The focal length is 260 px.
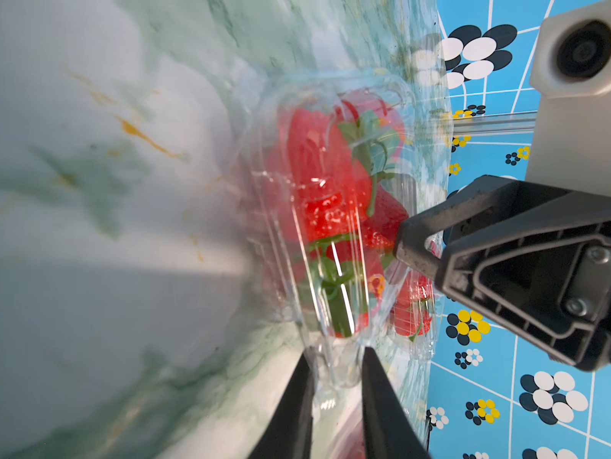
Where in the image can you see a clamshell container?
[323, 91]

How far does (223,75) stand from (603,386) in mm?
831

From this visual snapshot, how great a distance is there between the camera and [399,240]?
10.8 cm

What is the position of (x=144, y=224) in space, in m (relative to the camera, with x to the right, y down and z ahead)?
(-0.041, -0.001, 0.071)

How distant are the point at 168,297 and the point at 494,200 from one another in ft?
0.473

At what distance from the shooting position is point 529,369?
553 mm

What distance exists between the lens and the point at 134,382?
7.4 cm

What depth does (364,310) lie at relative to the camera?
0.109 meters

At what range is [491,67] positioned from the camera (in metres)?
0.470

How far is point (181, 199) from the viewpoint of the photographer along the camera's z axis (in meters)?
0.078

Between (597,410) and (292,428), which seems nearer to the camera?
(292,428)

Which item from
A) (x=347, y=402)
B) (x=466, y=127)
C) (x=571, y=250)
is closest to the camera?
(x=571, y=250)

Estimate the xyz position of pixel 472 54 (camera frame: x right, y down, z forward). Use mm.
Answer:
(324, -316, 448)

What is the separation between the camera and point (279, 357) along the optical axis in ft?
0.405

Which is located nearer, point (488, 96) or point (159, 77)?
point (159, 77)

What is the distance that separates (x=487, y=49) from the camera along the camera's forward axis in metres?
0.431

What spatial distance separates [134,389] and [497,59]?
0.659 meters

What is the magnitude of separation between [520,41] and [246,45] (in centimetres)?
56.6
